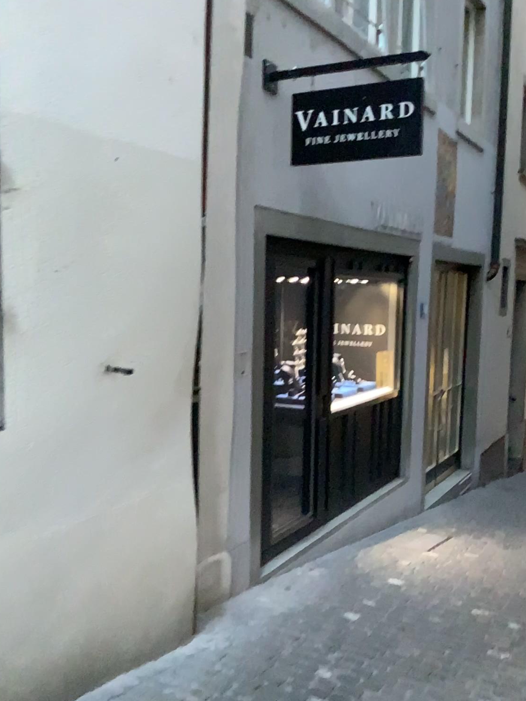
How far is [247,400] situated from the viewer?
4313 millimetres

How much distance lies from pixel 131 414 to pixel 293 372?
2058 millimetres

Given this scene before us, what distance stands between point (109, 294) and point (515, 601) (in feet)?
11.2

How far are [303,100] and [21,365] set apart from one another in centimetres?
251

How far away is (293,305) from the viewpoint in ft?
16.1

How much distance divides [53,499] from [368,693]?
5.16 feet

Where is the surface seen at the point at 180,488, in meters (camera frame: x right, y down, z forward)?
(-0.37, 0.61, 3.34)

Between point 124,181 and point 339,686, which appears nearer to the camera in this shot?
point 124,181

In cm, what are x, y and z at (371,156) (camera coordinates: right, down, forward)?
(58, -104, 412)

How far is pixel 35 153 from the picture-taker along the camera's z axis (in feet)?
8.04

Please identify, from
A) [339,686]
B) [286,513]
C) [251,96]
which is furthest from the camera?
[286,513]

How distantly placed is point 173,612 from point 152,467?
2.42 ft

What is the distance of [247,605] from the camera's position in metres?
4.19

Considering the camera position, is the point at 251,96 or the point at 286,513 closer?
the point at 251,96

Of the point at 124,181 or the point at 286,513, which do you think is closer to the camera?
the point at 124,181

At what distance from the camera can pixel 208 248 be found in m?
3.80

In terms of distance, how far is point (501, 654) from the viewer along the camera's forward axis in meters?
3.79

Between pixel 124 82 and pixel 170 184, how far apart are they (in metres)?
0.44

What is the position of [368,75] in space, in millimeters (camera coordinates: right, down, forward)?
(571, -1497, 4170)

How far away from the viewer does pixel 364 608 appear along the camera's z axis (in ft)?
14.1

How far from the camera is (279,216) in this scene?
4.54 metres

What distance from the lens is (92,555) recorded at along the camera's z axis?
9.25 feet

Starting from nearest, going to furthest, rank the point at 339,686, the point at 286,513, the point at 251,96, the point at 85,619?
the point at 85,619 → the point at 339,686 → the point at 251,96 → the point at 286,513
